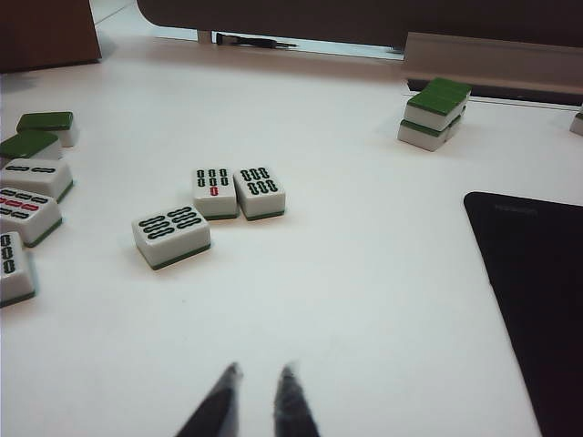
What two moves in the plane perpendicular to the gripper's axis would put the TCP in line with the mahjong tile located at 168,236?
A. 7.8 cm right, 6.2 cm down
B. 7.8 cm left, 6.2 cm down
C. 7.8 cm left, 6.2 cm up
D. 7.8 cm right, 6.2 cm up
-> B
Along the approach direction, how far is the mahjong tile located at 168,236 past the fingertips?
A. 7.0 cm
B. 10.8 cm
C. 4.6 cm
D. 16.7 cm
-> D
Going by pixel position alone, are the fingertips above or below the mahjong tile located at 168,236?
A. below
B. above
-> A
